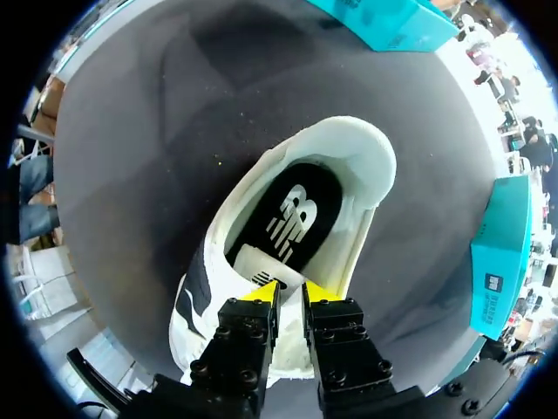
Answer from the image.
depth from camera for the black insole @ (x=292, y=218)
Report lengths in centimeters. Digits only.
14.5
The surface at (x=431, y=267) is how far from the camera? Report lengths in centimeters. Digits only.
21.8
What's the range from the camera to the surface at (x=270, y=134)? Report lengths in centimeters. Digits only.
17.6
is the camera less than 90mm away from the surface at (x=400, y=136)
No
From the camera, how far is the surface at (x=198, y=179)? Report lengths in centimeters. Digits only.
16.6
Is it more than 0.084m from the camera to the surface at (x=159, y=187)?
Yes
